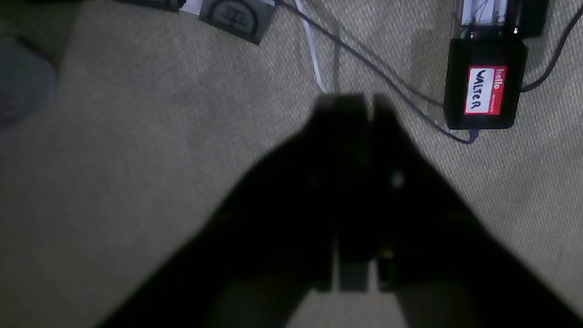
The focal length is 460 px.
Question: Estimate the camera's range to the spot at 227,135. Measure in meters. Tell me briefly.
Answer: The z-distance from the camera to the spot at 227,135 is 0.758 meters.

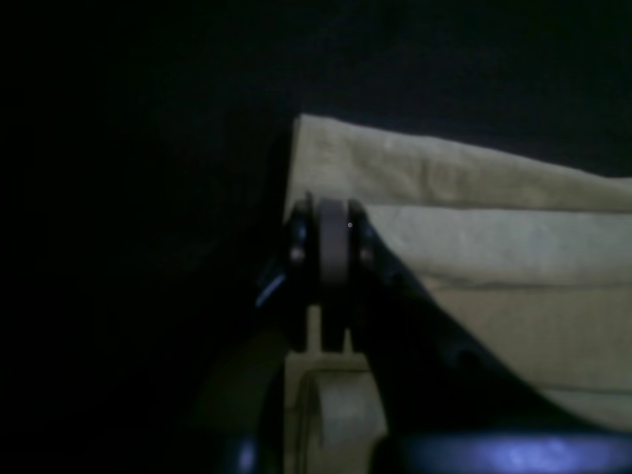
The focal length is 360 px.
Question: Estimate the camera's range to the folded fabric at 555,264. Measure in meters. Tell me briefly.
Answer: The z-distance from the camera to the folded fabric at 555,264 is 0.161 meters.

